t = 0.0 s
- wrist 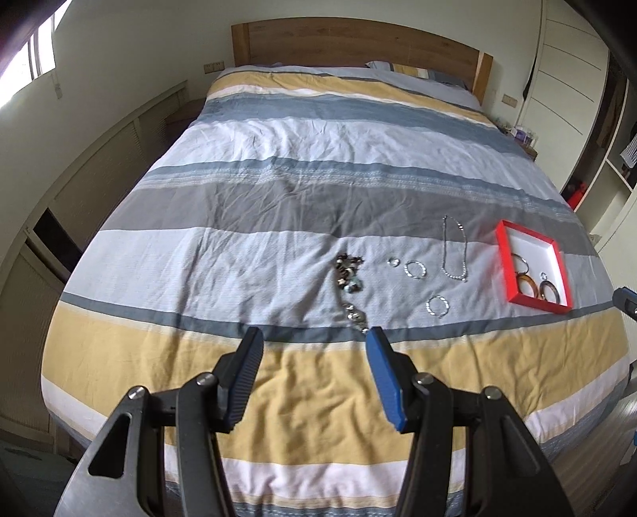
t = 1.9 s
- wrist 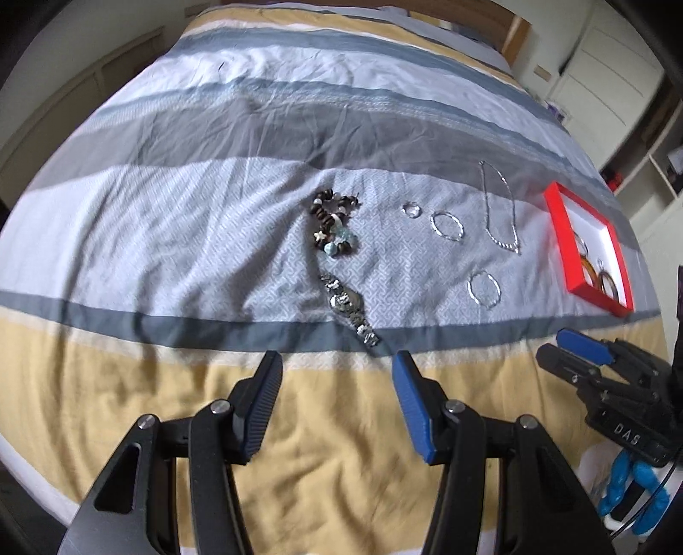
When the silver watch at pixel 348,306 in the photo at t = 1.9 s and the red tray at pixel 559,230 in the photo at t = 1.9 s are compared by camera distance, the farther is the red tray.
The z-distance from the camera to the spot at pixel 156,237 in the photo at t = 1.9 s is 196 mm.
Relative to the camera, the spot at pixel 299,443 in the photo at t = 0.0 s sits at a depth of 255 mm.
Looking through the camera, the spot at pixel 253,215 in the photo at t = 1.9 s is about 218 mm away.
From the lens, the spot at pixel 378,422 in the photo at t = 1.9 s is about 167 mm away.
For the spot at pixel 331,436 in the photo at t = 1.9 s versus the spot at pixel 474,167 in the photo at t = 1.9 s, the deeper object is the spot at pixel 474,167 in the photo at t = 1.9 s.
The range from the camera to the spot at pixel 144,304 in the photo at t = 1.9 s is 170 mm.
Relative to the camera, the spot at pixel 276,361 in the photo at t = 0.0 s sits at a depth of 317 mm.
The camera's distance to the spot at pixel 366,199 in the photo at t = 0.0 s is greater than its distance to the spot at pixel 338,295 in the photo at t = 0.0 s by 132 mm.
